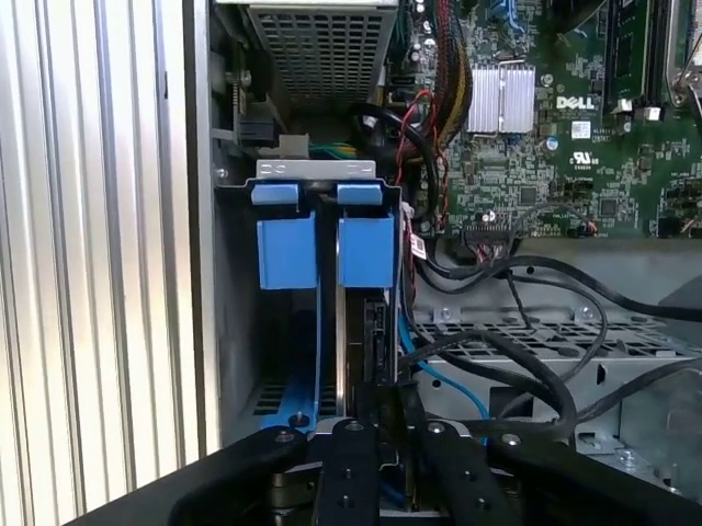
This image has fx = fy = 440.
What is the depth value of pixel (x=42, y=110)? (in mm) Leave out the unit.
Answer:
300
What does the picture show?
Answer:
A black gripper reaches into an open desktop computer with a green circuit board, dark cables and blue plastic parts in a drive bay.
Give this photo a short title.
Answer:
Robot gripper inside an open computer
What's the depth of the point at pixel (x=366, y=251) in this frame? (in mm) Leave out the unit.
Answer:
163
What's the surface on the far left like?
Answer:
It is pale and shiny, with long ridges running up and down.
Pixel (x=189, y=439) is less than 400 mm from camera, true?
Answer:
Yep
From where this photo was taken, how far away is pixel (x=483, y=411)? (in mm) Leave out the unit.
Answer:
224
